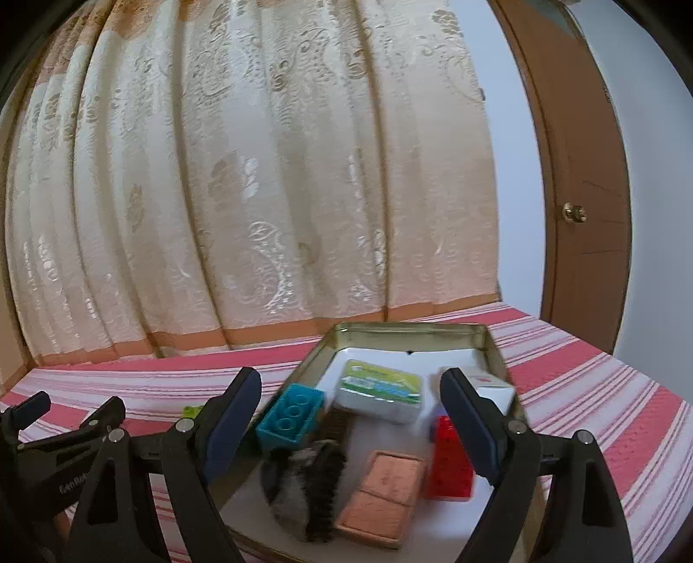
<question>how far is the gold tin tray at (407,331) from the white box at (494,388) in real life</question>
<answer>roughly 16.5 cm</answer>
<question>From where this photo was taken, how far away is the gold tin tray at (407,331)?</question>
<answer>33.3 cm from the camera.</answer>
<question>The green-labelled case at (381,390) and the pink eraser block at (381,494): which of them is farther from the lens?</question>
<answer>My answer is the green-labelled case.</answer>
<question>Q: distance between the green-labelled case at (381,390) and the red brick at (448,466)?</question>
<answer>~9.3 cm</answer>
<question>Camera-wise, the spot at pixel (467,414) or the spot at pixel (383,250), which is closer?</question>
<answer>The spot at pixel (467,414) is nearer.</answer>
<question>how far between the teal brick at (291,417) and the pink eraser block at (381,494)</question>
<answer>Straight line: 8.8 cm.</answer>
